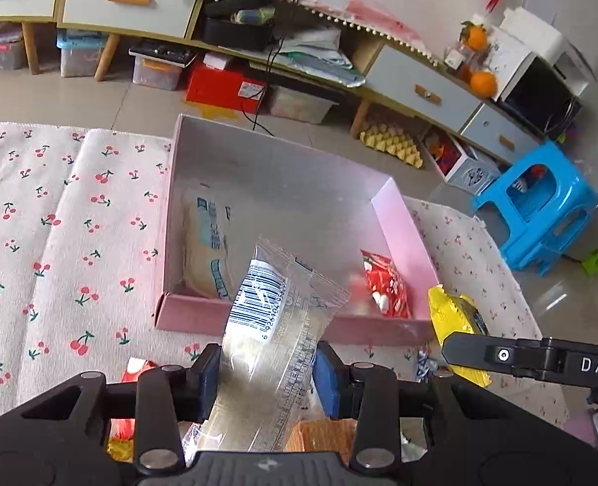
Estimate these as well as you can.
camera-to-point at (105, 337) distance:
20.6 cm
the point at (404, 178) camera distance:
125.9 cm
the point at (546, 308) z-depth:
124.5 cm
the point at (118, 437) observed depth:
16.5 cm
